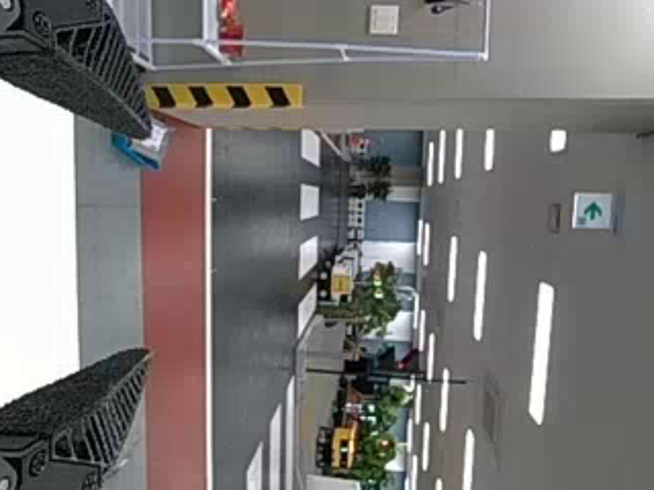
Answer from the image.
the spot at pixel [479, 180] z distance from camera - 6.821 metres
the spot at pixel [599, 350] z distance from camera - 2.978 metres
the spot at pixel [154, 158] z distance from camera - 2.074 metres
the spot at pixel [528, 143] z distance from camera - 4.607 metres
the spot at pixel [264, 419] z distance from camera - 5.015 metres
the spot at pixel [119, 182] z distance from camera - 1.990 metres
